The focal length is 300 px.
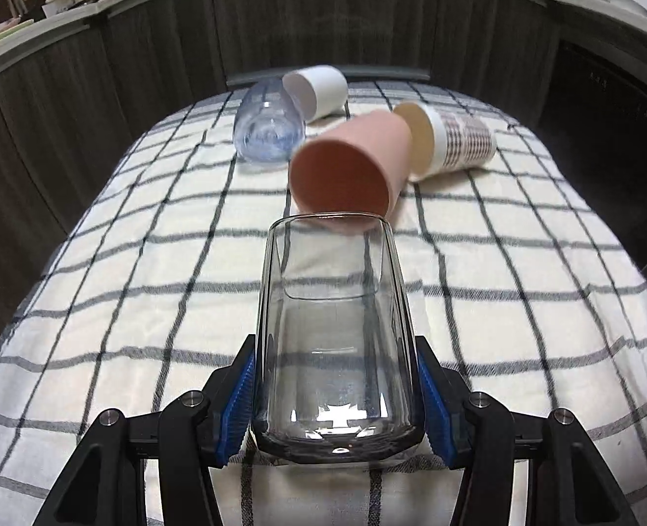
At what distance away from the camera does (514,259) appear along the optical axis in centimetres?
19.4

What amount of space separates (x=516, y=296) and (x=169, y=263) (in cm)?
25.0

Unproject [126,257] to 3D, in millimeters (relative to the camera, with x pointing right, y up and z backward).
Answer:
(-164, 5, -211)

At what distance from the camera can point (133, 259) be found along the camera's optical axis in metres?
0.209

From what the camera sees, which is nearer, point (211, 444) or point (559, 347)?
point (211, 444)

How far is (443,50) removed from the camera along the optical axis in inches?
25.26

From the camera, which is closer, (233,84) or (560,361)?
(560,361)

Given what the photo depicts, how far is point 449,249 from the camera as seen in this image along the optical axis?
20.3 cm

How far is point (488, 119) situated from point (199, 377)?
46.1 centimetres

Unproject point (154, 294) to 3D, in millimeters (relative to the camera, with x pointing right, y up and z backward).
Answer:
(-119, -22, -187)

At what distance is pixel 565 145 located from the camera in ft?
2.052

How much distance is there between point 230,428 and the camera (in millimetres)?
72

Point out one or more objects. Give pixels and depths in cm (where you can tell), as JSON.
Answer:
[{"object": "dark cabinet fronts", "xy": [319, 15], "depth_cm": 58.7}, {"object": "clear glass", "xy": [333, 339]}, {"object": "checked cloth", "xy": [535, 301], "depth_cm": 16.9}]

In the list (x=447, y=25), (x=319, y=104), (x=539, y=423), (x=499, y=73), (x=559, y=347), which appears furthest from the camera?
(x=499, y=73)

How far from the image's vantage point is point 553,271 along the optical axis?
184 millimetres

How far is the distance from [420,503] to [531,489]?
0.247ft

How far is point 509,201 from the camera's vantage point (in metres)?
0.238

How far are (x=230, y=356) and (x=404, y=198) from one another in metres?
0.181
